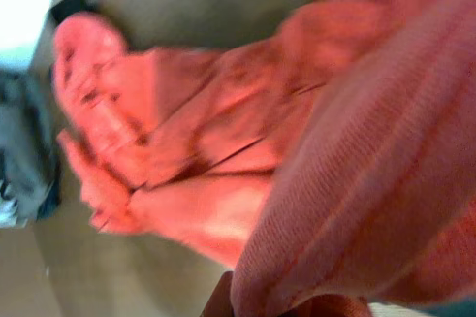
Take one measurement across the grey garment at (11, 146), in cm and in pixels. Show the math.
Actual size: about 32.1 cm
Edges: (2, 69), (21, 218)
Apparent size = sqrt((21 - 2)^2 + (218 - 69)^2) = 150 px
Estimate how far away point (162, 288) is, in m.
0.470
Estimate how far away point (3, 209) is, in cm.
69.0
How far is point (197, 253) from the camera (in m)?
0.389
